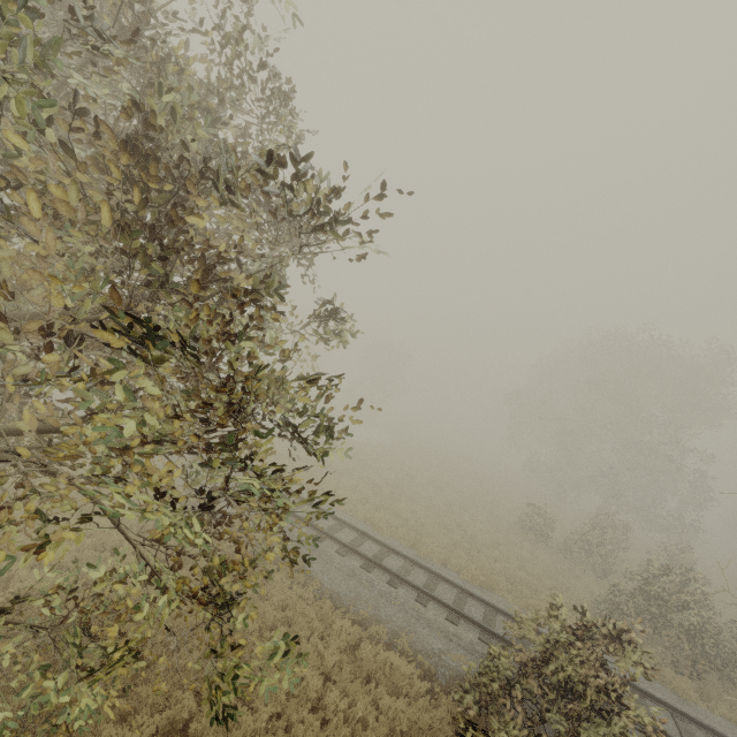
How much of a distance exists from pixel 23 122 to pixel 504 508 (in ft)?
97.7

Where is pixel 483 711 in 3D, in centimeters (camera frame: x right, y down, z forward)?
(269, 805, 866)

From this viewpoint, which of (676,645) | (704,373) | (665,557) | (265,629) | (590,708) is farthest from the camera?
(704,373)

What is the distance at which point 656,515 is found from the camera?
94.5 feet

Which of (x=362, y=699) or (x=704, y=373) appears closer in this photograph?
(x=362, y=699)

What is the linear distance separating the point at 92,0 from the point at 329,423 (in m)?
4.77

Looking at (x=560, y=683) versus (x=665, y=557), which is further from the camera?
(x=665, y=557)

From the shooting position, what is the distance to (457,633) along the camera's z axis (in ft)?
34.5

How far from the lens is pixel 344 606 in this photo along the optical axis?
10.5 metres

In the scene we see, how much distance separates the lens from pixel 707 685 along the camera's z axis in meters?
12.3

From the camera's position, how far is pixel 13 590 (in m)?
7.20

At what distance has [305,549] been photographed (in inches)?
488

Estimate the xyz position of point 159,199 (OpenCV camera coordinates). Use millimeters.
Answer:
(-1797, -1450, 3168)

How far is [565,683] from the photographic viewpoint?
23.5ft

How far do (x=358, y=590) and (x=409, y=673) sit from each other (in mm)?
2767

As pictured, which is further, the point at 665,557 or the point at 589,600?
the point at 665,557

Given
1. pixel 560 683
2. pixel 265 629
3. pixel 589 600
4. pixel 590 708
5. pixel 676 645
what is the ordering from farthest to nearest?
pixel 589 600 → pixel 676 645 → pixel 265 629 → pixel 560 683 → pixel 590 708

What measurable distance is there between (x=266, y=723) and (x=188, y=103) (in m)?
9.88

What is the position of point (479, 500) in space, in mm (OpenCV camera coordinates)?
(8175, 9700, 27109)

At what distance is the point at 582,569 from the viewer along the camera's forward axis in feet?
66.4

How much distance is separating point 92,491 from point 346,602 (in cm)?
1028
